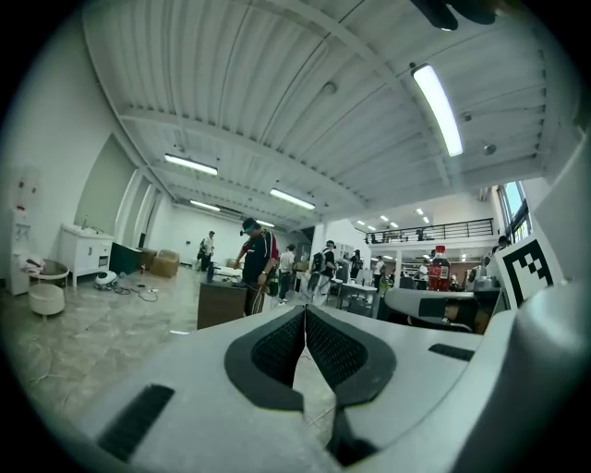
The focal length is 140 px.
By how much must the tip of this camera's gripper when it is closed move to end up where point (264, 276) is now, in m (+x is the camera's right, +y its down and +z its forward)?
(-0.416, 0.432, 1.507)

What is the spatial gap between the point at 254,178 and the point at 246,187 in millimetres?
674

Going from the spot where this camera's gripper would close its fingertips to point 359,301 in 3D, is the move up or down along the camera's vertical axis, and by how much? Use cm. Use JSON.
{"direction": "down", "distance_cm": 159.7}

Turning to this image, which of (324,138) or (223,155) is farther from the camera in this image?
(223,155)

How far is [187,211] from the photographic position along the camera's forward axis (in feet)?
16.023

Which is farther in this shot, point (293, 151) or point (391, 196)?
point (391, 196)

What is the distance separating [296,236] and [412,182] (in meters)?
4.421

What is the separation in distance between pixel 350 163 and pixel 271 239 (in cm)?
196.2

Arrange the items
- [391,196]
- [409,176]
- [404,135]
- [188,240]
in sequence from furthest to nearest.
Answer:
1. [188,240]
2. [391,196]
3. [409,176]
4. [404,135]

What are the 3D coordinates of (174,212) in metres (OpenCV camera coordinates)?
(-5.165, -1.014, 4.630)

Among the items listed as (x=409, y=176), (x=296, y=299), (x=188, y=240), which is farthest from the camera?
(x=188, y=240)

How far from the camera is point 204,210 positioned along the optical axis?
5.183m

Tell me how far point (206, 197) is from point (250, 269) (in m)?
4.595

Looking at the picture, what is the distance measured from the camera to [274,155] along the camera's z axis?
2243 millimetres

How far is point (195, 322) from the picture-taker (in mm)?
1567

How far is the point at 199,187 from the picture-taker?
4.000m

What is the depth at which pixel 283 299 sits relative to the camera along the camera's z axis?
11.633 feet

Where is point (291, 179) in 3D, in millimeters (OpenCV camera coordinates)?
(-170, -1347, 3170)

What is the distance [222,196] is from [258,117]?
370.9cm

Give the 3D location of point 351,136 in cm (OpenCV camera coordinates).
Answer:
(77.1, -146.6, 171.5)

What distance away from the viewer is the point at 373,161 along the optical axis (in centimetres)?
208.9

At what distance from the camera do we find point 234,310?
131.3cm

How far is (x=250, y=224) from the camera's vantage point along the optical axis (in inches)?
70.69

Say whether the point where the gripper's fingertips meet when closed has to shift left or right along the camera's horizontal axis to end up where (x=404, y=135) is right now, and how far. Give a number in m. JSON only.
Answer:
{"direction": "right", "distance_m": 1.463}

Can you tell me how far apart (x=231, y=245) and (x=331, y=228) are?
4033 mm

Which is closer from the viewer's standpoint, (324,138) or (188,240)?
(324,138)

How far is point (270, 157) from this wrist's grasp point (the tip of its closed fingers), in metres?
2.573
